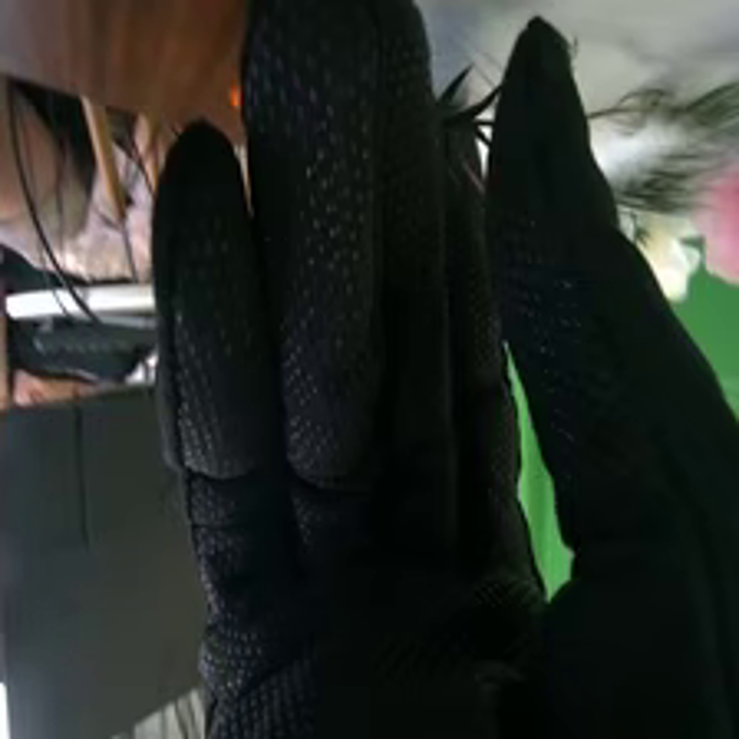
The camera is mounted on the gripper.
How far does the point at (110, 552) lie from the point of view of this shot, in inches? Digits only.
27.2

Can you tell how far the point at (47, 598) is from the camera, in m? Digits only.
0.631

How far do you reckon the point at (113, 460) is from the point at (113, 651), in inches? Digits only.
7.9

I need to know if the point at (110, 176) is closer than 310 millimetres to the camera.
No.

